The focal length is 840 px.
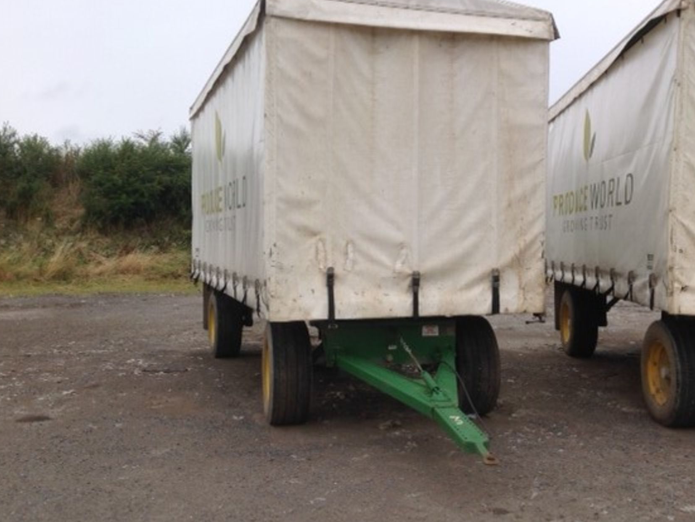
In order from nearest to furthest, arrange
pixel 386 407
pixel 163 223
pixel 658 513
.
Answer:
1. pixel 658 513
2. pixel 386 407
3. pixel 163 223

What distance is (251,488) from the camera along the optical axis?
5.57m

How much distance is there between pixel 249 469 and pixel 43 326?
386 inches

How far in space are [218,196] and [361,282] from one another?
344 centimetres

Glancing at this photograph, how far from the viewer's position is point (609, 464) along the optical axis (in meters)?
5.99

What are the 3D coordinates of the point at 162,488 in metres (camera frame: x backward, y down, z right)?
(-5.57, 1.50, -1.22)

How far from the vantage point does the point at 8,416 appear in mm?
7705

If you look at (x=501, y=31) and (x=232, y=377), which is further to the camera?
(x=232, y=377)

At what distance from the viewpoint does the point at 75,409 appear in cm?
796

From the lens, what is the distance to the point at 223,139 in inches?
353

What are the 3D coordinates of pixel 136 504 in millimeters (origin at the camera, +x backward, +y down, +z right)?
(-5258, 1514, -1311)

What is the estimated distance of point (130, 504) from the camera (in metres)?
5.26

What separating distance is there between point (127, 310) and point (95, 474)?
11833 mm

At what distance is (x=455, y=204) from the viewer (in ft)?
21.8

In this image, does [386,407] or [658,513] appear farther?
[386,407]

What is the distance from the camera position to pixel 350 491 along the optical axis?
5482 mm

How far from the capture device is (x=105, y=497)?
5404 millimetres

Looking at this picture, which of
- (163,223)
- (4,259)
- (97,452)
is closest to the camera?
(97,452)

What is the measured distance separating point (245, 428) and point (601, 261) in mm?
4143

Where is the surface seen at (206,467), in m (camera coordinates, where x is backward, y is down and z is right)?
(-6.05, 1.48, -1.01)

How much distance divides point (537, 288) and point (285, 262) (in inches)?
80.9

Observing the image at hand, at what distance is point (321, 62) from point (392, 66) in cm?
56

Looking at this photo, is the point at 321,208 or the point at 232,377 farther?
the point at 232,377
